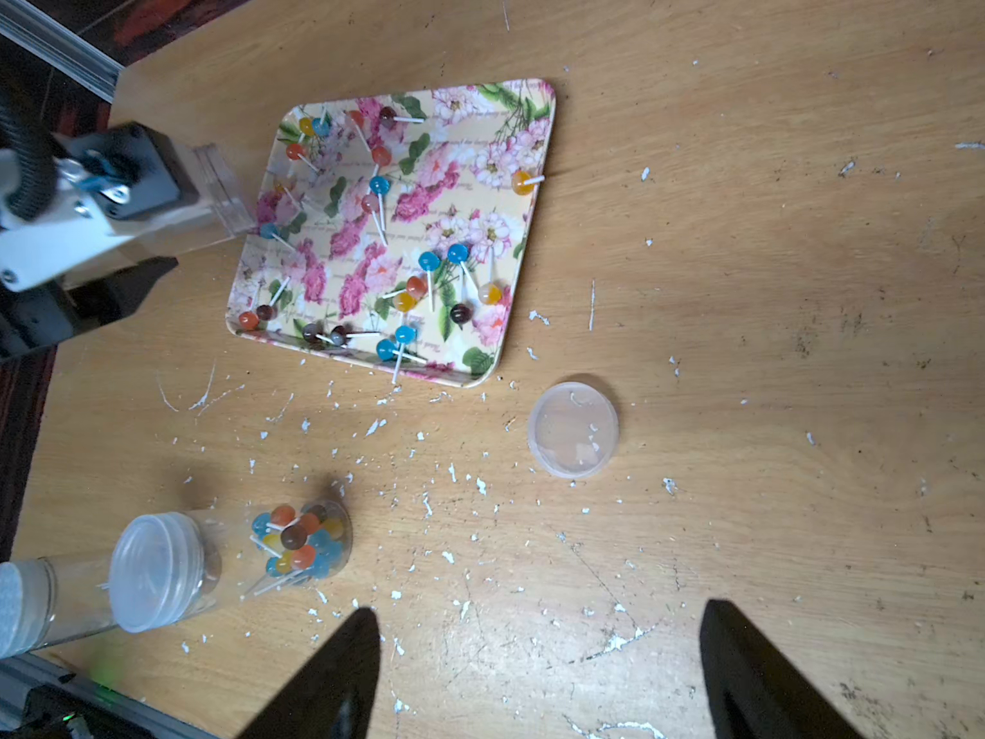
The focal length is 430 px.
Width-wise, the loose lid comes in at six centimetres.
For the floral tray versus the loose lid, the deeper object is the floral tray.
The wooden table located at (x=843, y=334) has a depth from the camera of twenty-two centimetres.
